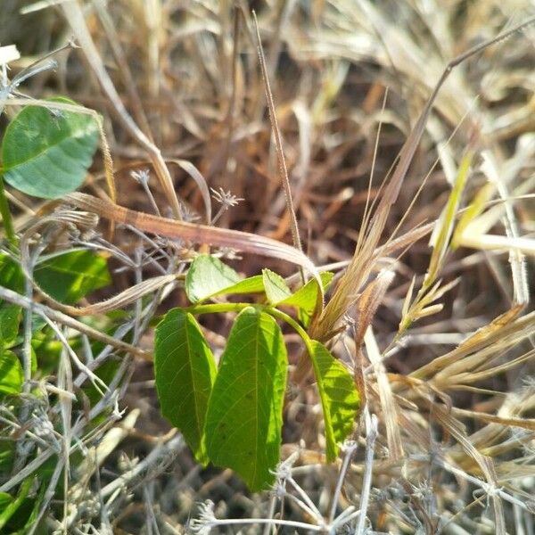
<question>Could you estimate how far the green stem at <292, 325> is from the camera?</question>
<answer>21.6 centimetres.</answer>
<question>Could you estimate how far the green leaflet at <250, 400> is from the camera?</question>
<answer>21.0 centimetres.</answer>
<question>Could you estimate how far the dried grass blade at <279, 143> is from the camera?</question>
<answer>22.6 centimetres.</answer>
